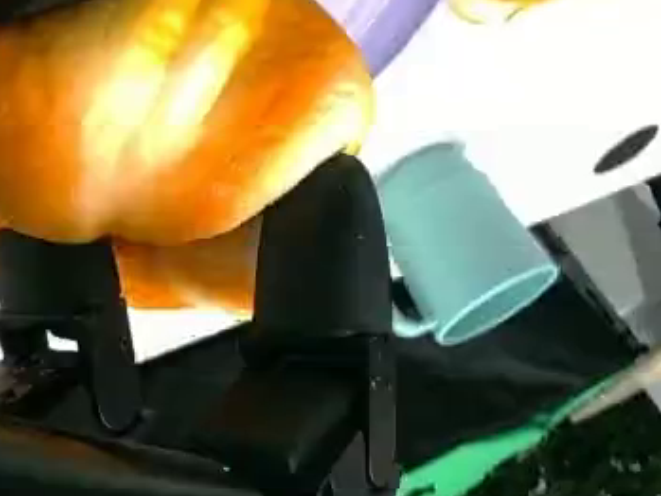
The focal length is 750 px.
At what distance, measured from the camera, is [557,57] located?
0.418m

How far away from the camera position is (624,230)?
1.929 m

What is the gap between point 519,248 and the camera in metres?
0.401

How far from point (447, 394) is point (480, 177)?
54.5 cm

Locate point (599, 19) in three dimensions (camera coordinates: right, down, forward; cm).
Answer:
(14.0, -11.8, 40.6)

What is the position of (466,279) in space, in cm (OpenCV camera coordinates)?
(7.1, 1.7, 39.4)

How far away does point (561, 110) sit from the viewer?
0.480m

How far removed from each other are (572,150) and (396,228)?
0.194 m

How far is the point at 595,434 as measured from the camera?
3.878 m

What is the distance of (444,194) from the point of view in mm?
416

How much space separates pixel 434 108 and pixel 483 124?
0.179ft

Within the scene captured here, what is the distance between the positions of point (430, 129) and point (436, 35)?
0.079 m

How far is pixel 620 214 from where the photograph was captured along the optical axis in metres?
1.930

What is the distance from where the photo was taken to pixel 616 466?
12.343ft

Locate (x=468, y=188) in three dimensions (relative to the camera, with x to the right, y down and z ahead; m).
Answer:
(0.076, -0.032, 0.419)

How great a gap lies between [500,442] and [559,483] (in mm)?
3172

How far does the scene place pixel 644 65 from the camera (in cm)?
48.5
